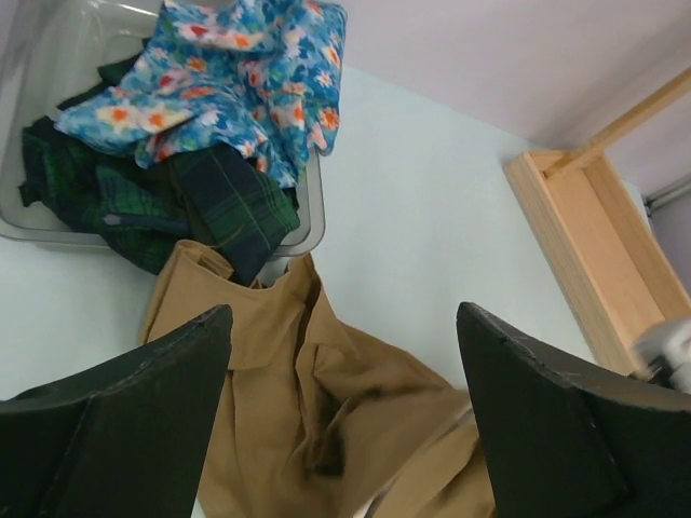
The distance from the camera to the spot at [432, 122] is 0.74 m.
Between the spot at [268, 421] and the spot at [590, 71], the object deeper in the scene is the spot at [590, 71].
The camera's distance to the spot at [30, 380] comes out to 0.38 m.
Looking through the camera, the spot at [360, 111] is about 0.68 m away.
Given the spot at [474, 95] and the spot at [191, 392], the farther one from the lens is the spot at [474, 95].
